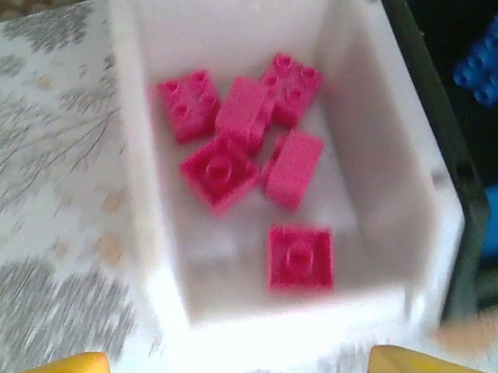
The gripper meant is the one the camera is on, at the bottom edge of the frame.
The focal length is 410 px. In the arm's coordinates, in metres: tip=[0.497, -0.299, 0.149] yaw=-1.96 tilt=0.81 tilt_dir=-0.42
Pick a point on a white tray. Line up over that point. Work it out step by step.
White tray: at (290, 309)
Where the gripper would land: (231, 370)
Offset right in the image: about 0.025 m
Offset up in the image: about 0.023 m
Image right, in the arm's axes = (cos(yaw), sin(yaw)) = (cos(-1.96), sin(-1.96)) = (-0.379, -0.925)
Image up, in the arm's axes = (-sin(yaw), cos(yaw)) = (0.925, -0.379)
Move = offset right * image right + offset up * image up = 0.025 * (-0.379, -0.925) + 0.023 * (0.925, -0.379) = (0.012, -0.032) m
Goal = tip + move = (0.497, -0.299) + (0.012, -0.032) = (0.509, -0.331) m
Distance to move = sqrt(0.012^2 + (-0.032)^2) = 0.034 m
Lined up already (within 0.02 m)? 0.034 >= 0.02, so no
